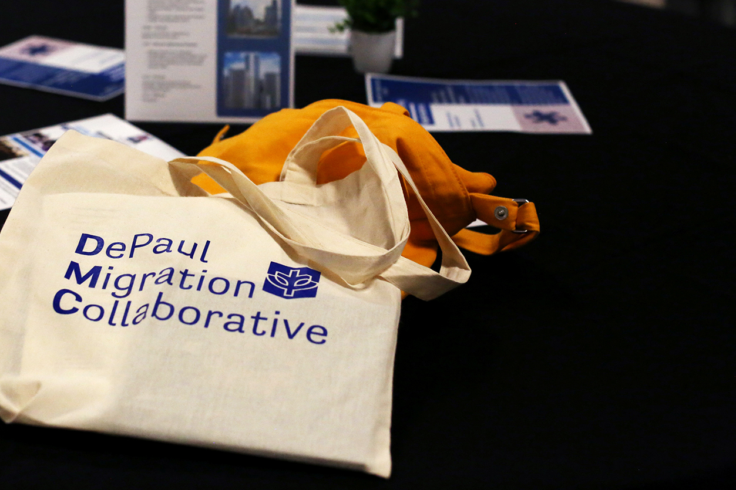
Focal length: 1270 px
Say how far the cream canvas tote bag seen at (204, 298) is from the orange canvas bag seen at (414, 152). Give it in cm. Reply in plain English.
Roughly 27.3 cm.

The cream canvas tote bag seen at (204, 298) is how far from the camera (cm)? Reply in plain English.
About 109.3 cm from the camera.

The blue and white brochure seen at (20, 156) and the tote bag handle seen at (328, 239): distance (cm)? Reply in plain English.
Approximately 48.0 cm.

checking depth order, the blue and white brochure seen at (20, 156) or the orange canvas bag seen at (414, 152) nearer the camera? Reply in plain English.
Looks like the orange canvas bag.

